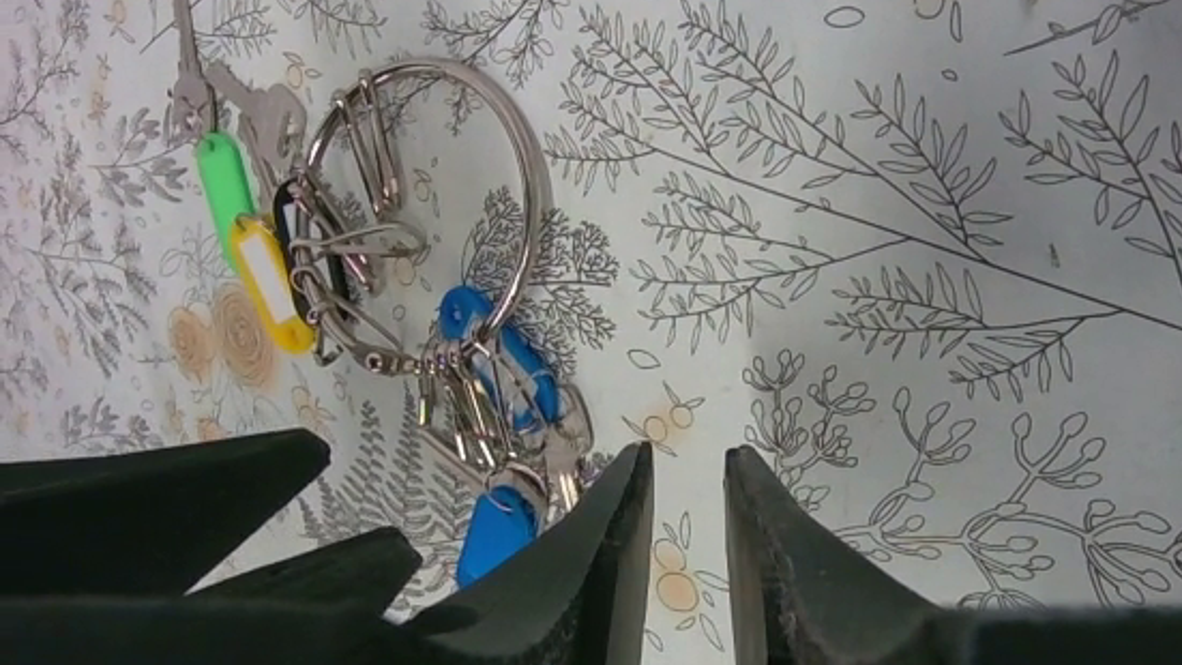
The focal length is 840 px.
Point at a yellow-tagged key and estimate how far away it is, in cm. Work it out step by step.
Pixel: (254, 247)
Endpoints: (241, 215), (297, 352)
Size in pixels = sqrt((297 - 241)^2 + (352 - 215)^2) = 148 px
Actual size ≈ 4.8 cm
Depth = focal length * actual size / size in pixels = 840 * 4.8 / 148 = 27.2 cm
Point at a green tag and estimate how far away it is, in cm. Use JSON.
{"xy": [217, 153], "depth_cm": 28.3}
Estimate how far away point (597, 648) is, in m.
0.063
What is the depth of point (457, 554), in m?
0.262
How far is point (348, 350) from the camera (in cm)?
27.0
